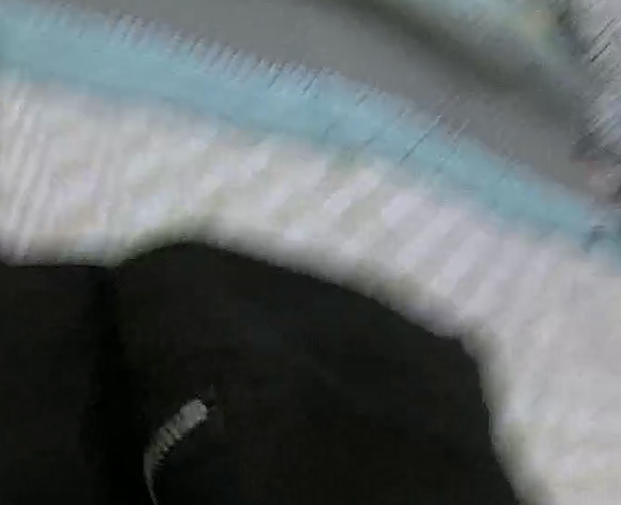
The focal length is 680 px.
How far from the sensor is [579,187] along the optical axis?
0.691 meters

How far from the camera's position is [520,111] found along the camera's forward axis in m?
0.737

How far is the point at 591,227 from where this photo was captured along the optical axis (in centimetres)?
63.2

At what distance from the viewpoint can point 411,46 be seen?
659mm

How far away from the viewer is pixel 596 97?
87.7 centimetres

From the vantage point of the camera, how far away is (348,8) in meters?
0.615
